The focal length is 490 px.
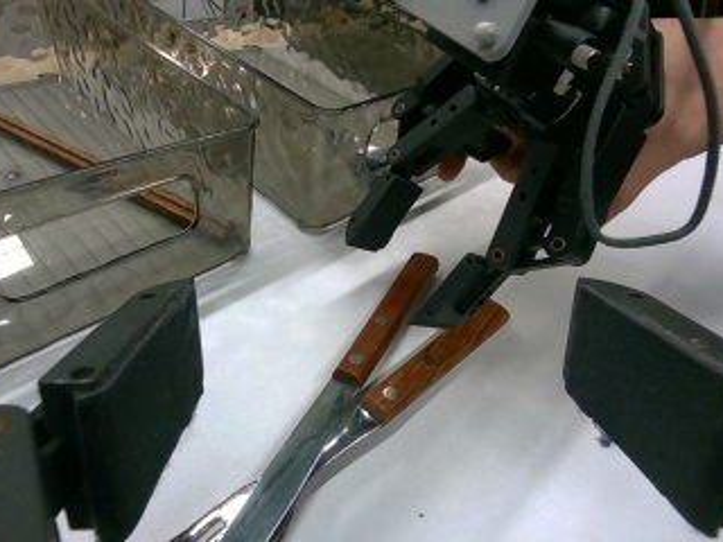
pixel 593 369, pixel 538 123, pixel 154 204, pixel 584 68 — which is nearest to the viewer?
pixel 593 369

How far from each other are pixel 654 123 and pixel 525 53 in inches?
2.03

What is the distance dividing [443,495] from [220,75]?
0.801 feet

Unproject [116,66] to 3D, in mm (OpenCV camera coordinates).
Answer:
(-150, -125, 292)

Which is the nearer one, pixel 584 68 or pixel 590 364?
pixel 590 364

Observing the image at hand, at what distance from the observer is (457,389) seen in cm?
22.1

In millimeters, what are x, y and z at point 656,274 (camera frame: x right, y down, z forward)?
(186, 2, 314)

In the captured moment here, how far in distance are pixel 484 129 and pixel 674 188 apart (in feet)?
0.906

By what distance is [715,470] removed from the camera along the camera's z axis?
2.68 inches

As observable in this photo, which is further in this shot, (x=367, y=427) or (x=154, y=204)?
(x=154, y=204)

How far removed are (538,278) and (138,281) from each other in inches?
8.48

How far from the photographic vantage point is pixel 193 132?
258mm

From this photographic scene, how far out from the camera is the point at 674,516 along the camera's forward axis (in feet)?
0.637

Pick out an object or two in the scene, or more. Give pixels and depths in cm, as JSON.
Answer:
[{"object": "metal blades", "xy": [290, 468], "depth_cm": 17.2}]

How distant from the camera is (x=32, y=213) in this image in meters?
0.162

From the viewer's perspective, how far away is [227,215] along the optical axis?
23.2 cm

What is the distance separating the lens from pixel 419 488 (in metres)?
0.184

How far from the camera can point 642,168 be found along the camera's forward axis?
20.0 cm
